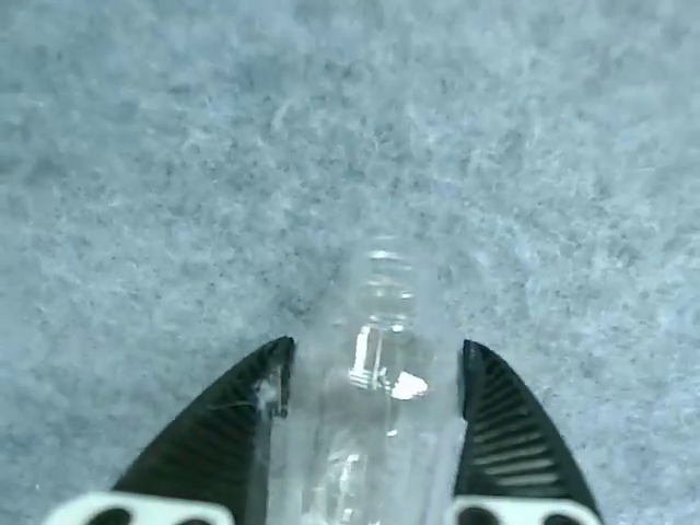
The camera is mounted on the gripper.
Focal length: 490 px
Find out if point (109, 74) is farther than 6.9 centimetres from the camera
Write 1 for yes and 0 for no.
1
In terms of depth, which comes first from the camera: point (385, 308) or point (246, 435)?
point (246, 435)
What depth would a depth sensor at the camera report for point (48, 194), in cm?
12.3
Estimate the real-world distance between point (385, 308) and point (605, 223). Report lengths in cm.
5.8
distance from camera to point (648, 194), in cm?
11.8
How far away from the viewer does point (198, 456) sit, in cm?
8.6
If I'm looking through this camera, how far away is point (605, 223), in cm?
12.1
